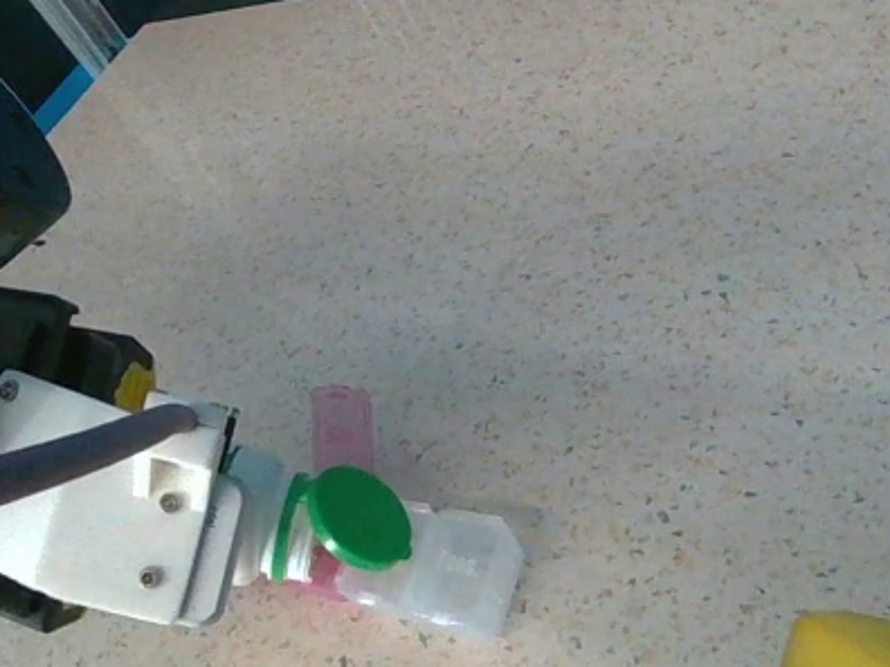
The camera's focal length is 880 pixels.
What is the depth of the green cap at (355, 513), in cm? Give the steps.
Physical size ≈ 3.5 cm
Opposite edges: (333, 468), (384, 568)
Size in the image = √((384 - 333)² + (568 - 468)²) = 112 px
Distance = focal length × physical size / size in the image = 880 × 3.5 / 112 = 27.5 cm
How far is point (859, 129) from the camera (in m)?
0.359
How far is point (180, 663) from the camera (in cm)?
35.3
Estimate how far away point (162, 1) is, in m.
0.798
